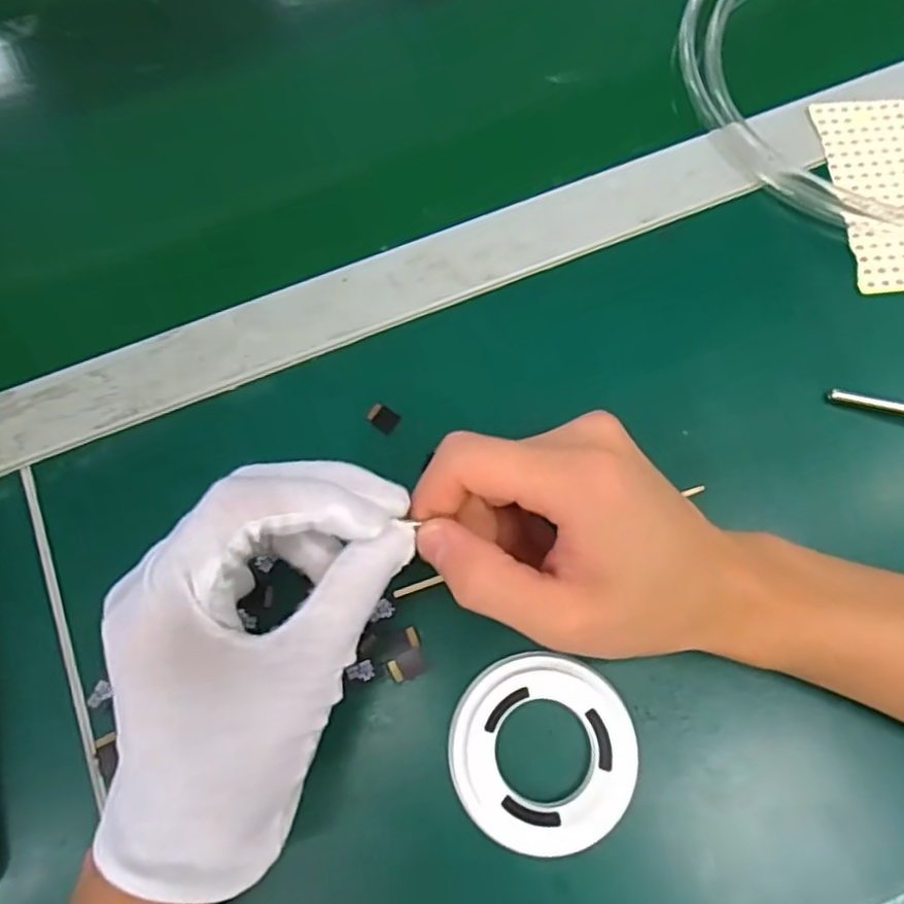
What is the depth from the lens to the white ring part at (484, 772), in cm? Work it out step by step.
Edge pixels: (542, 651), (542, 858)
True span across the line of sight ≈ 8.1 cm
Span in pixels = 858 - 651 = 207 px
Focal length ≈ 680 px
Distance = focal length × true span / span in pixels = 680 × 8.1 / 207 = 26.6 cm
